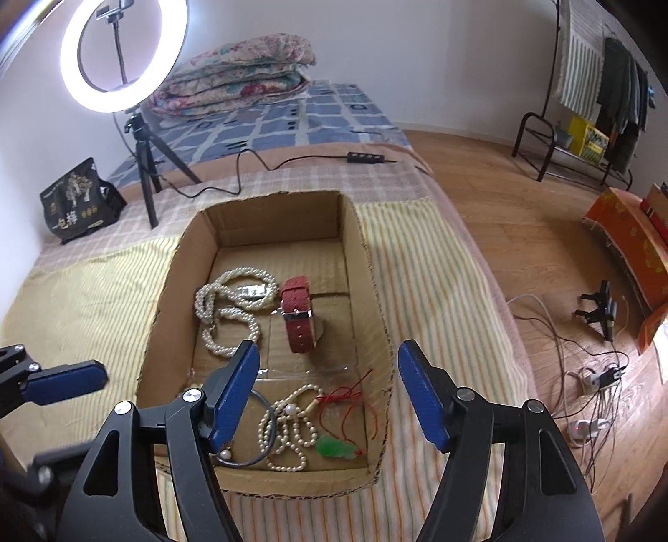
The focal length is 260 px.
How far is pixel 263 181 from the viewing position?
40.6 centimetres

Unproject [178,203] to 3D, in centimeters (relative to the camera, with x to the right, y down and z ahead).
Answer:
(-26.7, -13.2, 38.9)

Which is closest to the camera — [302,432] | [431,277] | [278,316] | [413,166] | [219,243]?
[302,432]

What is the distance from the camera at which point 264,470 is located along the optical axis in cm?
15.0

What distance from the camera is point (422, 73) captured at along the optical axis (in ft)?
3.64

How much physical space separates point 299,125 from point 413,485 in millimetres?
803

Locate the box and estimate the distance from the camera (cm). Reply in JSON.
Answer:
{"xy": [272, 212], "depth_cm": 27.2}

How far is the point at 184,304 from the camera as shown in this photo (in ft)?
0.71

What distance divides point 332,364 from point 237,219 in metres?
0.19

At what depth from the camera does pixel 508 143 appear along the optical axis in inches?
55.18

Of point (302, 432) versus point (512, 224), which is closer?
point (302, 432)

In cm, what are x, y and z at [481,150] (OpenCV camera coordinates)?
(96.7, -80.9, 128.1)

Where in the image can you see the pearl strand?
(287, 428)

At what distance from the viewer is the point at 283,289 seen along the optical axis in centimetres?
19.0

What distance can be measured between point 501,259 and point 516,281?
9.4 centimetres

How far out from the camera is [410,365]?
0.318ft

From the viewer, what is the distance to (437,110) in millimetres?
1306

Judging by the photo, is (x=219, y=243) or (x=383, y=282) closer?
(x=383, y=282)

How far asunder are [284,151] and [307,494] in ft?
1.77
